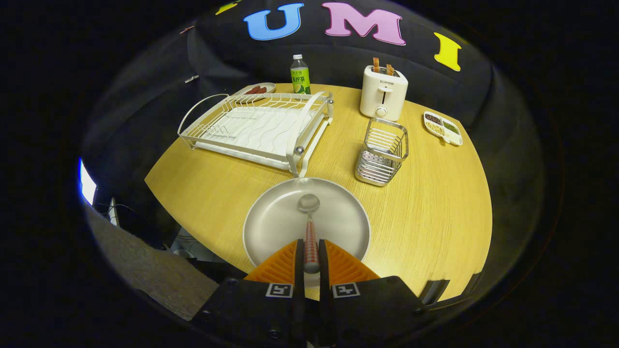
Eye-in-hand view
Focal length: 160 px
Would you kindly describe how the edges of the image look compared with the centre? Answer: Much darker, with heavy vignetting.
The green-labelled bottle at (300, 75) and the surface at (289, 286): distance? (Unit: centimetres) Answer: 56.6
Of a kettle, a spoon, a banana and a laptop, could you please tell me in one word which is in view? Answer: Spoon
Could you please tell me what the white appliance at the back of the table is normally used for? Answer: It is normally used for toasting slices of bread.
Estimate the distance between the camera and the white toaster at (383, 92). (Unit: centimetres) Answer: 31.9
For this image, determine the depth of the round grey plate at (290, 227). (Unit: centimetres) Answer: 24.6
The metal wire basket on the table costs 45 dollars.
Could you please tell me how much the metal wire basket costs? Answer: 45 dollars
